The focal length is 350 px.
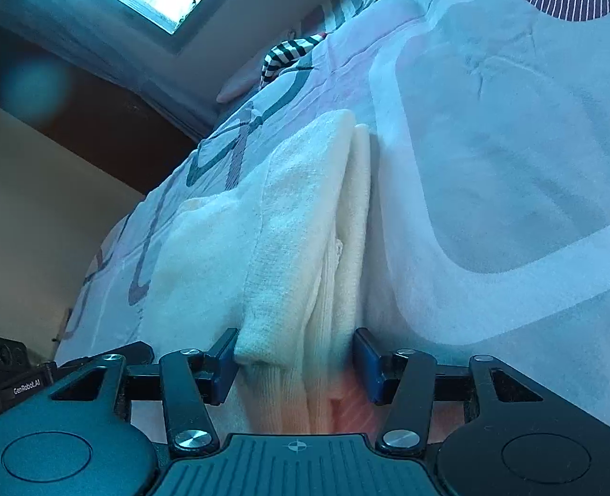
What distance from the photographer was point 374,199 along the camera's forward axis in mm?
185

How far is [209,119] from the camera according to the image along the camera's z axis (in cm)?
200.1

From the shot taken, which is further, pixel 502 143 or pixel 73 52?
pixel 73 52

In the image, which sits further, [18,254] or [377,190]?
[18,254]

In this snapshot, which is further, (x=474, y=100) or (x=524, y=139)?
(x=474, y=100)

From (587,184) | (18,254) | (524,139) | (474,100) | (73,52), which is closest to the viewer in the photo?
(587,184)

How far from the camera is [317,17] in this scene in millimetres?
1420

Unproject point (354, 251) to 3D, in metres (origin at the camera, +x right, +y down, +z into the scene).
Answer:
(0.023, 0.002, 0.164)

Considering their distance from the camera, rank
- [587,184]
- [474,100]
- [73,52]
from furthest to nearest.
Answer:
1. [73,52]
2. [474,100]
3. [587,184]

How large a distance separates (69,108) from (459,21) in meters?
2.659

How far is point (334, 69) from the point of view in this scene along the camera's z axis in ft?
1.010

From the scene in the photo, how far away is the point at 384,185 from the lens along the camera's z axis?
0.606 ft

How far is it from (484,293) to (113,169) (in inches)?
117.07

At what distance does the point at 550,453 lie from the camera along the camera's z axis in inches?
1.75

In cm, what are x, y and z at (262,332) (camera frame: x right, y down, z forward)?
(-1.5, 3.0, 12.2)

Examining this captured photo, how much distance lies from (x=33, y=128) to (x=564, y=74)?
317.1 cm

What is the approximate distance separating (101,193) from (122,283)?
244.6 cm

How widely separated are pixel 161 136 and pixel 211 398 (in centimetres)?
247.0

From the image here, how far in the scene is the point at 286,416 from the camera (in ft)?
0.388

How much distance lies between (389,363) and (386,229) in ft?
0.277

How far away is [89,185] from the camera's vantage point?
7.988ft

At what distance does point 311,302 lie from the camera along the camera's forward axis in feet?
0.433

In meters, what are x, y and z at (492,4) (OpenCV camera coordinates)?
(0.136, -0.175, 0.185)
